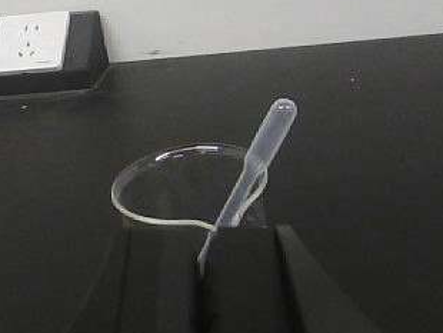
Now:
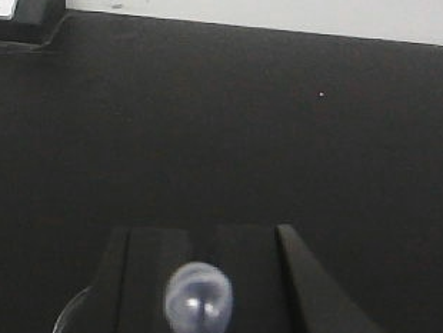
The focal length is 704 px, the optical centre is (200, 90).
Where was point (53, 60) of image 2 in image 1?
[102, 97]
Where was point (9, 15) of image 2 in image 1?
[58, 65]
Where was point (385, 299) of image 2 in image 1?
[435, 200]
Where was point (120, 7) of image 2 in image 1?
[157, 53]
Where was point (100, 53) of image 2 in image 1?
[143, 86]
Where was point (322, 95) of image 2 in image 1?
[352, 81]
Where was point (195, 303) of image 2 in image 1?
moved
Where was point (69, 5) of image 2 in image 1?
[111, 58]
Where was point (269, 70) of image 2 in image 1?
[299, 73]
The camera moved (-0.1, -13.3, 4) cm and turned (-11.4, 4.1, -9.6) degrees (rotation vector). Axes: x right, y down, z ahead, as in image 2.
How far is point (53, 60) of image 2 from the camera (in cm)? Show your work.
In image 1: (102, 97)
Lens distortion: small
Corrected for the turn = (102, 97) rotated by (11.4, -4.1, 9.6) degrees = (60, -66)
Parallax in y = -66 - 60 = -126 px
Pixels from centre = -66 - 90 = -156 px
Depth = (focal length * move down - pixels from centre * move ahead) / parallax = (704 * (-13.3) - (-156) * 4) / (-126) = (-9363.2 - (-624)) / (-126) = -8739.2 / (-126) = 69.4 cm
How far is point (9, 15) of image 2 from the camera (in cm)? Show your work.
In image 1: (58, 65)
Lens distortion: small
Corrected for the turn = (58, 65) rotated by (11.4, -4.1, 9.6) degrees = (18, -108)
Parallax in y = -108 - 15 = -123 px
Pixels from centre = -108 - 90 = -198 px
Depth = (focal length * move down - pixels from centre * move ahead) / parallax = (704 * (-13.3) - (-198) * 4) / (-123) = (-9363.2 - (-792)) / (-123) = -8571.2 / (-123) = 69.7 cm
